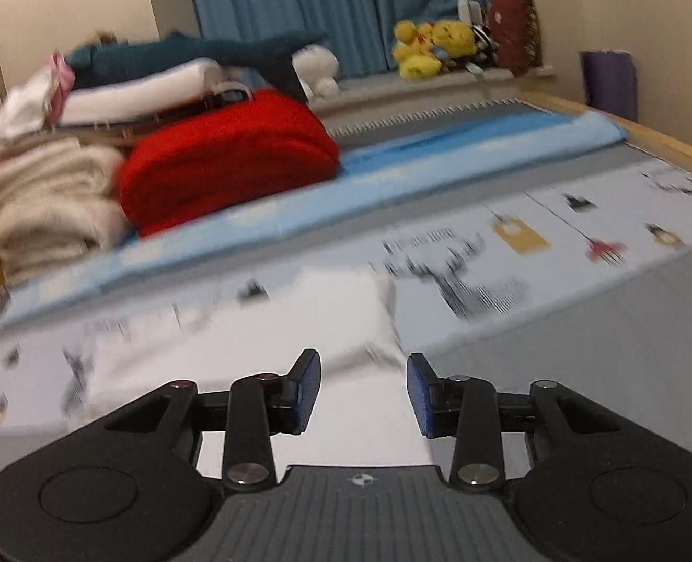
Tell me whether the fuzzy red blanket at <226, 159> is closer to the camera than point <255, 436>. No.
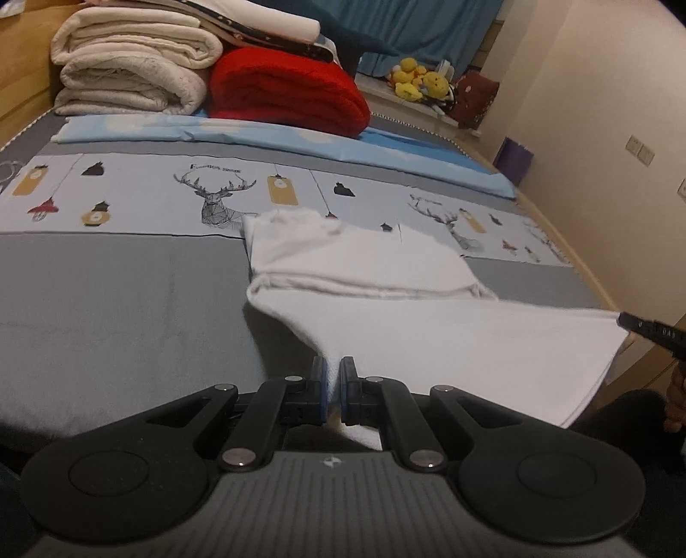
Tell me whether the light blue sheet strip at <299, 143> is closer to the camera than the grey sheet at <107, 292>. No.
